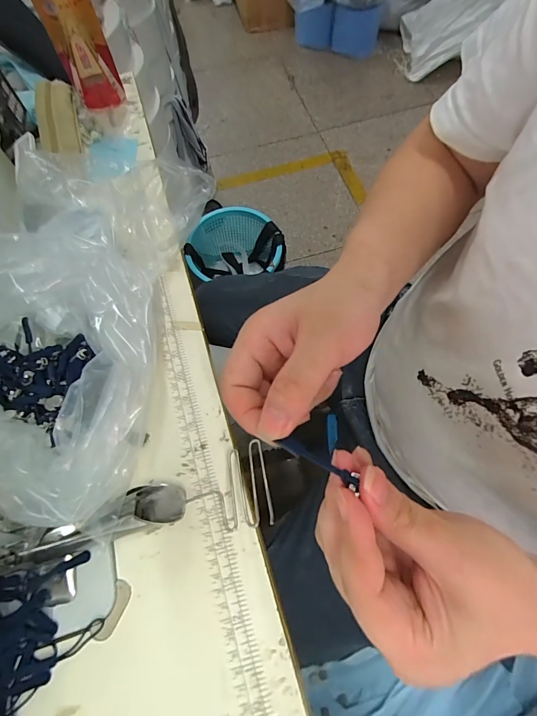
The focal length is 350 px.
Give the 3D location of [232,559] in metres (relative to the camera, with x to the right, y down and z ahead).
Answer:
(-0.032, 0.166, 0.304)

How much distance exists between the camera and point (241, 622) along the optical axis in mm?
291

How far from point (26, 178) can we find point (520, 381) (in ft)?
1.431

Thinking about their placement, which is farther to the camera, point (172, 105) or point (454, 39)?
point (454, 39)

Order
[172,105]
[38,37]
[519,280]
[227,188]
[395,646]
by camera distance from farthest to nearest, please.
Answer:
1. [227,188]
2. [172,105]
3. [38,37]
4. [519,280]
5. [395,646]

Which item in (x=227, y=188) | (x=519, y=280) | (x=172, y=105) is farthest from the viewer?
(x=227, y=188)

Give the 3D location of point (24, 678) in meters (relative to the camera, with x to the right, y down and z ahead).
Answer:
(-0.186, 0.240, 0.274)

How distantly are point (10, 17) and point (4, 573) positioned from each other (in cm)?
70.6

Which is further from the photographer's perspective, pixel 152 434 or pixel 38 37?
pixel 38 37

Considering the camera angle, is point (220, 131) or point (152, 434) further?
point (220, 131)

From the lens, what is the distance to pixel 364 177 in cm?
125.5

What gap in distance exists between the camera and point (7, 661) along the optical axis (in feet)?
0.901

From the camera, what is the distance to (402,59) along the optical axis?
4.792 ft

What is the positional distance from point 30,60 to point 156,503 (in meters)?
0.658

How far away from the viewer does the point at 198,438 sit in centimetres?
33.5

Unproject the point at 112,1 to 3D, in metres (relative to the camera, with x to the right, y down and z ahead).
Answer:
(-0.278, -0.637, 0.552)

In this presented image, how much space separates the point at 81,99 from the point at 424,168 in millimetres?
478

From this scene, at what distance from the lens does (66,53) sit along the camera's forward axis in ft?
1.305

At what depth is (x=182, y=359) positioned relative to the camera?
0.360 metres

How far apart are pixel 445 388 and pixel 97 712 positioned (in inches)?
14.26

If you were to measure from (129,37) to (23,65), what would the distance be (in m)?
0.241

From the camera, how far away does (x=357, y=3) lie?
126.3 cm

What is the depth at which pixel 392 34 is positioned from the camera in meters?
1.405
